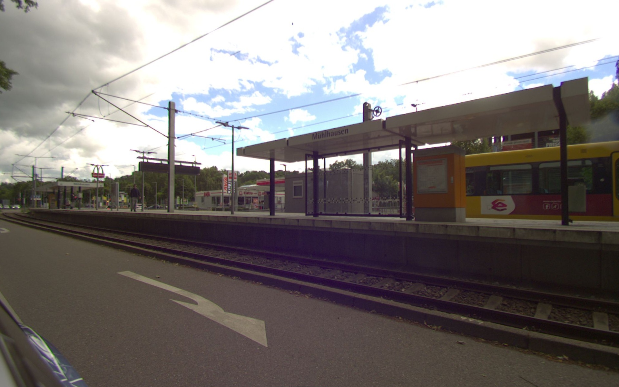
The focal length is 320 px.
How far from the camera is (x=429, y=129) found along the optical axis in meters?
8.54

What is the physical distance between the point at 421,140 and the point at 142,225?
15.7 m

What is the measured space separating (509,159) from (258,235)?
9.91 m

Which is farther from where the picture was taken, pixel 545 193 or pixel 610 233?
pixel 545 193

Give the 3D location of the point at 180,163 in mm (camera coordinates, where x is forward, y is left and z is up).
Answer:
(20136, 7767, 1766)

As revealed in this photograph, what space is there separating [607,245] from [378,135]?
5372mm

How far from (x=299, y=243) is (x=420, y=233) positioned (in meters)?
4.23

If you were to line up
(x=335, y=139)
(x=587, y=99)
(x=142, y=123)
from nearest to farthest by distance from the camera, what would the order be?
(x=587, y=99) → (x=335, y=139) → (x=142, y=123)

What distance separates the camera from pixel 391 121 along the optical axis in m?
8.23

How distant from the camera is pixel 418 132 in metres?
8.72

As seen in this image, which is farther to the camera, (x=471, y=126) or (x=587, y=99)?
(x=471, y=126)

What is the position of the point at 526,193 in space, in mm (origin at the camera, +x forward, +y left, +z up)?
(11821, -8157, -50)

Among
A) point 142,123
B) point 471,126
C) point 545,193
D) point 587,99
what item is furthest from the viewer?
point 142,123

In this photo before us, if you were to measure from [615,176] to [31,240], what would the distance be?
71.2 ft

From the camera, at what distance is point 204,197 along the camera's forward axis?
76.9 meters

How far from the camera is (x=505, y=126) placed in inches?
326

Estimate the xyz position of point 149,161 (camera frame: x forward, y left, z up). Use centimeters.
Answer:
(1889, 913, 177)

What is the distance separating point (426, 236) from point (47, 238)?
51.8 feet

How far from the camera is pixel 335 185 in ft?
60.9

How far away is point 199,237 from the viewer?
14130 millimetres

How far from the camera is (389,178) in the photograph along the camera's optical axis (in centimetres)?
4033

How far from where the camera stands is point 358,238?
28.9 ft

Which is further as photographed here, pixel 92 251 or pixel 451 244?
pixel 92 251
